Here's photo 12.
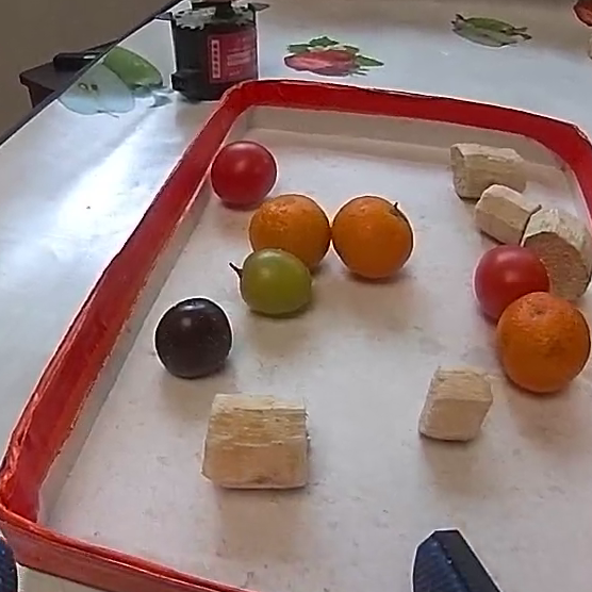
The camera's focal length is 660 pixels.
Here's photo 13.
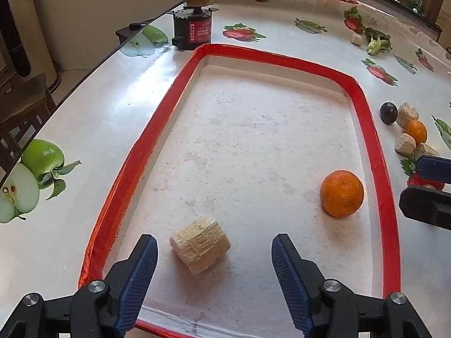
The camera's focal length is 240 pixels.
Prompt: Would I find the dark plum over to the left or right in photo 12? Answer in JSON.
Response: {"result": "left"}

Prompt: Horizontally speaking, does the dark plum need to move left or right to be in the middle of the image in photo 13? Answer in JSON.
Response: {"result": "left"}

